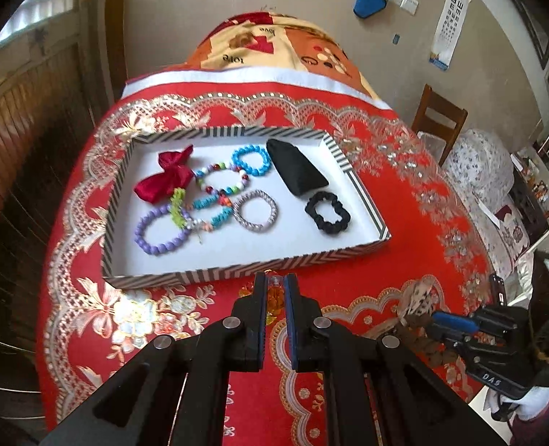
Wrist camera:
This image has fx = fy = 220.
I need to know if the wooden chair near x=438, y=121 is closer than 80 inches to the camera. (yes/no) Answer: Yes
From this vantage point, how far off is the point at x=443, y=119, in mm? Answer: 886 millimetres or so.
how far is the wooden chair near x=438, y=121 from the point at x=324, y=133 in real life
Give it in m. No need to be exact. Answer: Approximately 1.06 metres.
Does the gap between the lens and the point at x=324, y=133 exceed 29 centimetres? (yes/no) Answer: Yes
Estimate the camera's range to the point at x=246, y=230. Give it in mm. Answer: I'd estimate 262 millimetres.
